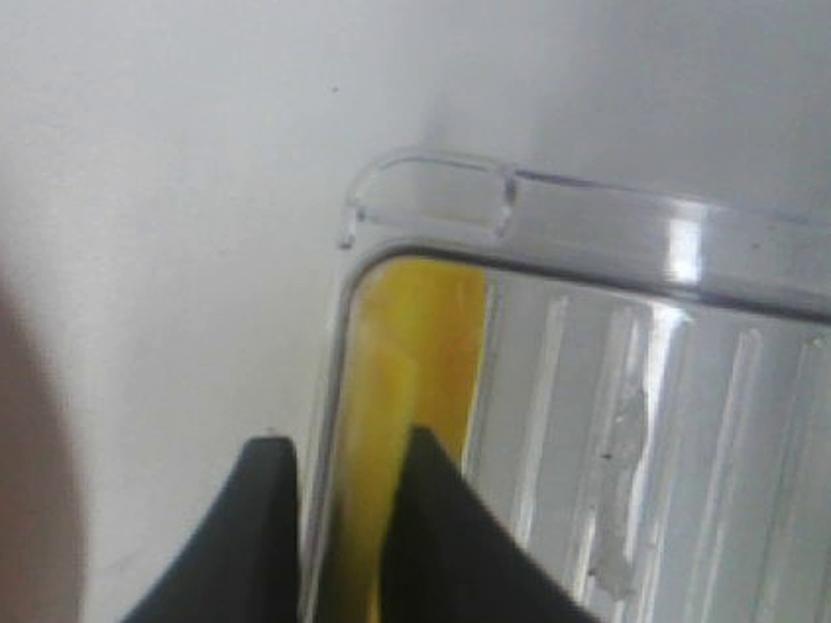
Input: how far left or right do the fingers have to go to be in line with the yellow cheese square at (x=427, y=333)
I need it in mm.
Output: Measured left/right from the fingertips, the yellow cheese square at (x=427, y=333) sits 19 mm right.
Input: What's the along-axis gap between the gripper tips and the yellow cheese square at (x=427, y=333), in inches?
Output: Only counting the approach direction, the yellow cheese square at (x=427, y=333) is forward of the fingertip plane by 2.1 in.
